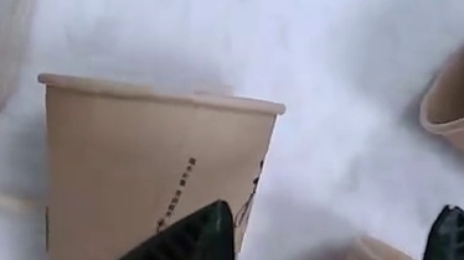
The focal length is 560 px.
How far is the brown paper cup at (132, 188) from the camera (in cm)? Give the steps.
Actual size ≈ 5.8 cm
Edges: (50, 191), (257, 185)
Size in pixels = √((257 − 50)² + (191 − 185)²) = 207 px
Depth = focal length × actual size ÷ size in pixels = 560 × 5.8 ÷ 207 = 15.7 cm
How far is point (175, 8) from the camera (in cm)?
21.3
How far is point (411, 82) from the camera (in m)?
0.220
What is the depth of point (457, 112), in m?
0.213
